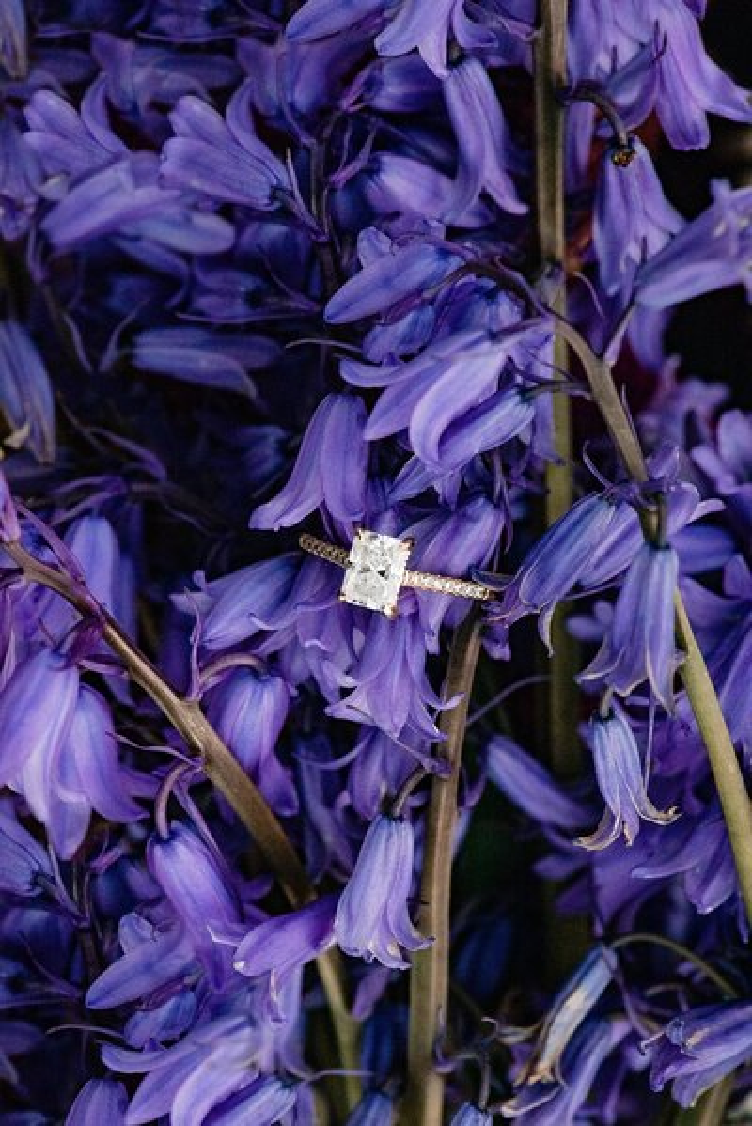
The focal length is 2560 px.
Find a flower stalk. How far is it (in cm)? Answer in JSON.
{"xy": [437, 891], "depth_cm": 28.1}
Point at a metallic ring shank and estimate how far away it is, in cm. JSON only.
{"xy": [408, 576], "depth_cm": 26.5}
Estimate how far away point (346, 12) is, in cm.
27.2
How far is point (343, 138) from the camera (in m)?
0.286
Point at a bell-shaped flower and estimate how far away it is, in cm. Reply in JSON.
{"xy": [642, 628], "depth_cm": 25.1}
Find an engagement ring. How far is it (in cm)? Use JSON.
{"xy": [384, 572], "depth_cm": 26.5}
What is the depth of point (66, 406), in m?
0.310
